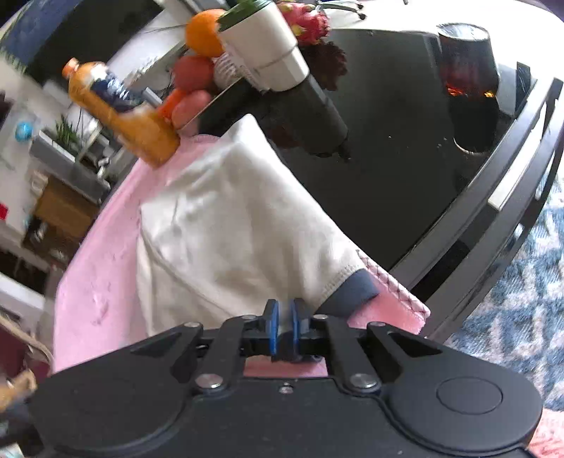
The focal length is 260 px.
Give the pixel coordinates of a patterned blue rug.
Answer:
(522, 299)

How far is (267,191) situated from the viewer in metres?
0.20

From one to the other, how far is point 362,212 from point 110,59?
2498 mm

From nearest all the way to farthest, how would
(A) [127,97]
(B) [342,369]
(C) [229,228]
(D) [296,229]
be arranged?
(B) [342,369] → (D) [296,229] → (C) [229,228] → (A) [127,97]

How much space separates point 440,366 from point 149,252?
278 millimetres

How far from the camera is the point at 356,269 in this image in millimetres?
146

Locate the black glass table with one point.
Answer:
(405,169)

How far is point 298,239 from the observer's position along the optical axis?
170 mm

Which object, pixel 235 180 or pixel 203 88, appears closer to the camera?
pixel 235 180

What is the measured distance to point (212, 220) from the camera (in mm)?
224

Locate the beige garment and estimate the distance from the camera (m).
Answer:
[229,226], 0.210 m

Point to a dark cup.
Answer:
(469, 70)

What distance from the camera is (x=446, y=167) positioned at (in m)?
0.17

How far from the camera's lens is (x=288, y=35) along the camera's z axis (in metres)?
0.27

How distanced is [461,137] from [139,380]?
25.1 centimetres

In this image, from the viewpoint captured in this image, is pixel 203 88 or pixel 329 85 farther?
pixel 203 88

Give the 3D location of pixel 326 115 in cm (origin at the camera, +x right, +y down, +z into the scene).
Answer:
(4.3, -14.4, 26.7)

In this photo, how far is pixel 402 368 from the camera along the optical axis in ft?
0.20

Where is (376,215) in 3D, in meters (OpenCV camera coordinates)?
(0.065, -0.021, 0.185)

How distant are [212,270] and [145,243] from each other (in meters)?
0.13

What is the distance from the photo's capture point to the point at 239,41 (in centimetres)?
27.1
